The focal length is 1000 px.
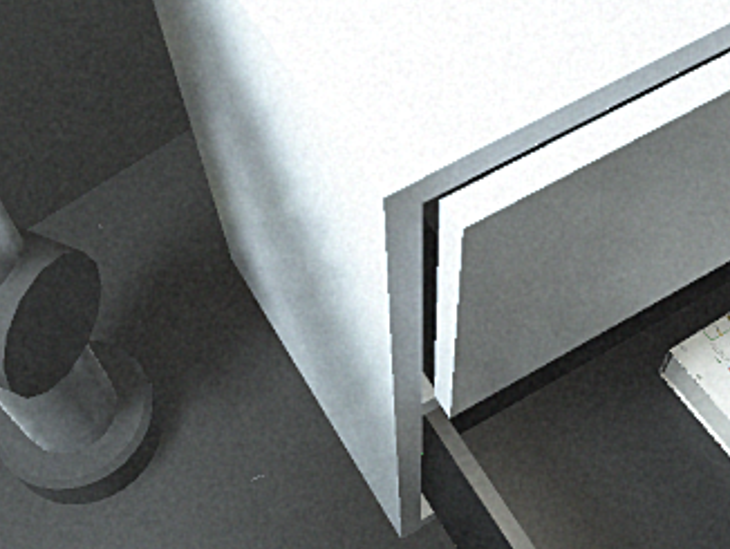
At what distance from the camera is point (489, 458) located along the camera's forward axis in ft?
1.863

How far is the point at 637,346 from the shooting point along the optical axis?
600 mm

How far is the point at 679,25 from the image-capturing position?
308 mm

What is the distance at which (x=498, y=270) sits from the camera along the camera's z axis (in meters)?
0.327

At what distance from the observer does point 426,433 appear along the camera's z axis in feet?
1.566

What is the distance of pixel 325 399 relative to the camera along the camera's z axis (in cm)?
57.4

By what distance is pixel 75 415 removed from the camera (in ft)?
1.743

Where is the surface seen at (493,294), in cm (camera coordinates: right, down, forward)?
(4.4, 0.7, 34.0)

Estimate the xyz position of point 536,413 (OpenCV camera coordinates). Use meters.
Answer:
(0.099, 0.080, 0.580)

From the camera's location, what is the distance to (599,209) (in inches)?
13.07

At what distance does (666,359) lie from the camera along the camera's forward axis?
573 millimetres
